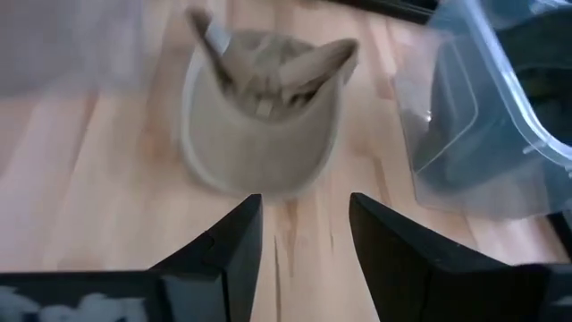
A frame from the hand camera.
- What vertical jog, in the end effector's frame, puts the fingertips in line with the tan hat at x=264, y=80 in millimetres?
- 27 millimeters up.
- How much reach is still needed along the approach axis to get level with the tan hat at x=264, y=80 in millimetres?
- 233 millimeters.
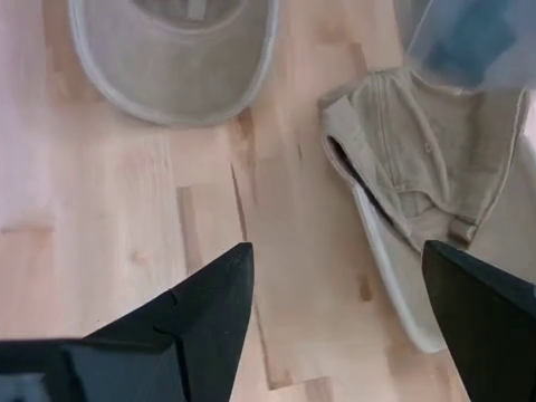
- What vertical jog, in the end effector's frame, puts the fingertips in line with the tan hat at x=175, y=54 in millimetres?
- 65 millimeters up.
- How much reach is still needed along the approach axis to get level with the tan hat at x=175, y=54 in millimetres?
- 224 millimeters.
